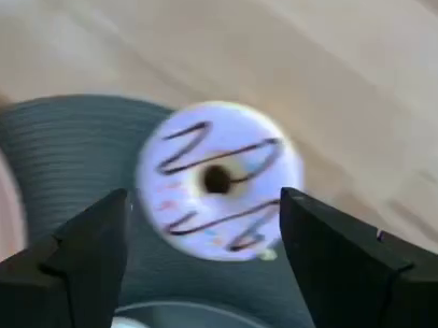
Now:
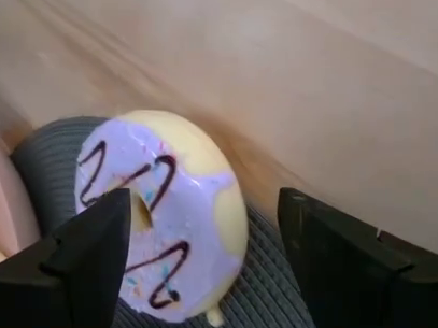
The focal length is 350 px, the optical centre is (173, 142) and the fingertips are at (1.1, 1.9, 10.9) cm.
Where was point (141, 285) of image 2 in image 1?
[223, 235]
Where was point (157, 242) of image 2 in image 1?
[251, 200]
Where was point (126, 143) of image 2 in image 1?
[236, 125]
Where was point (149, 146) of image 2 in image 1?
[259, 130]
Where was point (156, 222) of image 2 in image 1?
[254, 185]
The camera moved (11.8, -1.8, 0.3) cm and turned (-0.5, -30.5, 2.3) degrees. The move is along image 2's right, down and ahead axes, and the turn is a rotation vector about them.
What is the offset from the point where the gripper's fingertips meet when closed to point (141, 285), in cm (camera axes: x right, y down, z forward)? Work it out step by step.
Match in image 1: (223, 235)
Lens distortion: small
Without the rotation = (223, 235) rotated by (0.5, 30.5, -2.3) degrees = (458, 249)
Parallax in x = 458 − 141 = 317 px
Pixels from centre = 458 − 173 = 285 px
Depth = (focal length × move right − pixels from centre × move ahead) ÷ parallax = (350 × 11.8 − 285 × 0.3) ÷ 317 = (4130 − 85.5) ÷ 317 = 4044.5 ÷ 317 = 12.8 cm
Right of the camera = (x − centre x) × depth ÷ focal length = (141 − 173) × 12.8 ÷ 350 = -1.2 cm
Down from the camera = (y − centre y) × depth ÷ focal length = (285 − 142) × 12.8 ÷ 350 = 5.2 cm
Offset = (right, down, depth) − fingertips = (-1.2, 5.2, 12.8) − (1.1, 1.9, 10.9) = (-2.3, 3.3, 1.9) cm
If I closed now, would that point be between the fingertips? no
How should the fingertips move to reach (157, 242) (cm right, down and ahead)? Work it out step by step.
Match in image 1: (251, 200)
Lens distortion: small
Without the rotation = (251, 200) rotated by (0.5, 30.5, -2.3) degrees = (503, 207)
Parallax in x = 503 − 157 = 346 px
Pixels from centre = 503 − 173 = 330 px
Depth = (focal length × move right − pixels from centre × move ahead) ÷ parallax = (350 × 11.8 − 330 × 0.3) ÷ 346 = (4130 − 99) ÷ 346 = 4031 ÷ 346 = 11.7 cm
Right of the camera = (x − centre x) × depth ÷ focal length = (157 − 173) × 11.7 ÷ 350 = -0.5 cm
Down from the camera = (y − centre y) × depth ÷ focal length = (242 − 142) × 11.7 ÷ 350 = 3.3 cm
Offset = (right, down, depth) − fingertips = (-0.5, 3.3, 11.7) − (1.1, 1.9, 10.9) = (-1.6, 1.4, 0.8) cm
If I closed now, would that point be between the fingertips? maybe
